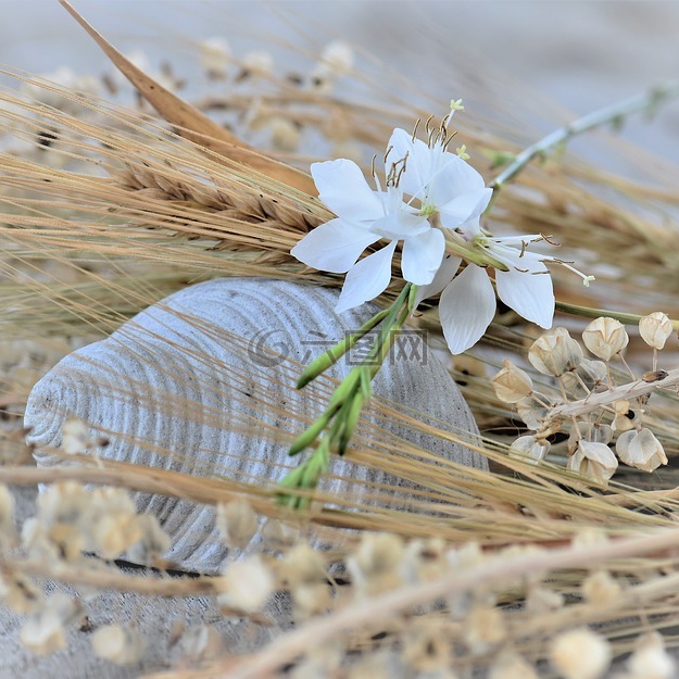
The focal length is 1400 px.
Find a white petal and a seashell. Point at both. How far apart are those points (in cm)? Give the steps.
White petal: at (467, 309), depth ≈ 23.7 cm
Seashell: at (238, 397), depth ≈ 24.2 cm
Gap across the image ≈ 4.2 cm
Depth gap = 24.2 − 23.7 = 0.5 cm
Total distance = √(gap across the image² + depth gap²) = √(4.2² + 0.5²) = 4.2 cm
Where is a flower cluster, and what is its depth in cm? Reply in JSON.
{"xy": [426, 237], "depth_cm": 22.8}
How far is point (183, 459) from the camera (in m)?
0.238
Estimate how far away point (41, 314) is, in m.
0.280
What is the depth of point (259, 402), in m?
0.233
